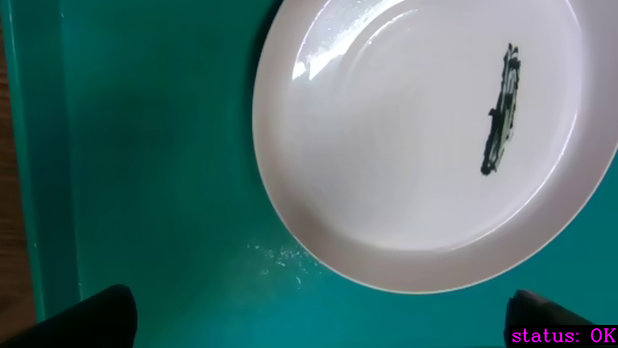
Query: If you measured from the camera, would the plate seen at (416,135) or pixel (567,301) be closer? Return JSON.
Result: {"answer": "plate seen at (416,135)"}
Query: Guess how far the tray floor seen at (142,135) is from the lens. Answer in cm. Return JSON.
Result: {"answer_cm": 18.0}
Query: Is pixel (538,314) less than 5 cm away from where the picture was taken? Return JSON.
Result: {"answer": false}
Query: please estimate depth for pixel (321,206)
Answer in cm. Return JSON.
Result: {"answer_cm": 20.2}
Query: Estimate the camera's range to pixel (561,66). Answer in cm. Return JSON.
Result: {"answer_cm": 19.6}
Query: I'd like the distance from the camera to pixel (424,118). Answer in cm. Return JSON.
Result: {"answer_cm": 19.4}
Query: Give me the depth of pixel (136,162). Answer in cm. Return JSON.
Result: {"answer_cm": 18.3}
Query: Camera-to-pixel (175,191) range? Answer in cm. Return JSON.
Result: {"answer_cm": 19.0}
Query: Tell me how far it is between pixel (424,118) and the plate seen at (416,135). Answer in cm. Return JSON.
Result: {"answer_cm": 0.9}
